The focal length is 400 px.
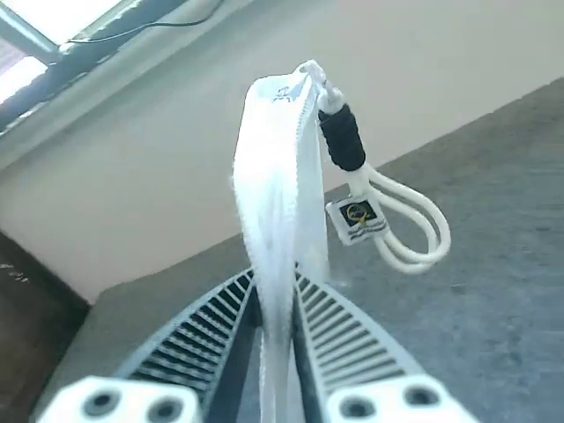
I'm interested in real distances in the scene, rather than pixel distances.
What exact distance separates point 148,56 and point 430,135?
333 mm

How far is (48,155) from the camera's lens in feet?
1.63

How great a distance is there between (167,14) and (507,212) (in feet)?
1.24

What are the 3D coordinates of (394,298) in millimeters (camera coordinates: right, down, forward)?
(100, 77, 354)

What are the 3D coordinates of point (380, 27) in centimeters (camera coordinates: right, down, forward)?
(10.5, -19.5, 42.5)

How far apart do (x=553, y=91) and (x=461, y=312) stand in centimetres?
31.0

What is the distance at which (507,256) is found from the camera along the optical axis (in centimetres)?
32.8

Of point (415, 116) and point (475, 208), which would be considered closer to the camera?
point (475, 208)

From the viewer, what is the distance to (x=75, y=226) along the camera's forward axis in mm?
555

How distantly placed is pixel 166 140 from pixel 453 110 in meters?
0.34

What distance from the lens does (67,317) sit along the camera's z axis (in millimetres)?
626

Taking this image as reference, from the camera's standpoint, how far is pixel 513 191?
15.16 inches

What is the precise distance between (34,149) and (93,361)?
286 millimetres

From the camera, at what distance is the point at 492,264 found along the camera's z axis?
0.33m

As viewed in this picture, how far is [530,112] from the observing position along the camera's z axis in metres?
0.46

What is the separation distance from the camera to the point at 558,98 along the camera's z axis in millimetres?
449

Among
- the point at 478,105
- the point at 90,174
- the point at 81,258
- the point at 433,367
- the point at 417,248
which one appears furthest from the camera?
the point at 81,258

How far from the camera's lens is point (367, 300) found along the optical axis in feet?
1.21

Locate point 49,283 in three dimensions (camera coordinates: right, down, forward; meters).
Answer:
(-0.349, 0.108, 0.602)

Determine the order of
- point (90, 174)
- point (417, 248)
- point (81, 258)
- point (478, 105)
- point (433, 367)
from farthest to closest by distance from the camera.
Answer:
point (81, 258) > point (90, 174) > point (478, 105) > point (417, 248) > point (433, 367)

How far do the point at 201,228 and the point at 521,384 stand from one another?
0.41m

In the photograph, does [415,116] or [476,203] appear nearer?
[476,203]

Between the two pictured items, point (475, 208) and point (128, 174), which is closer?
point (475, 208)
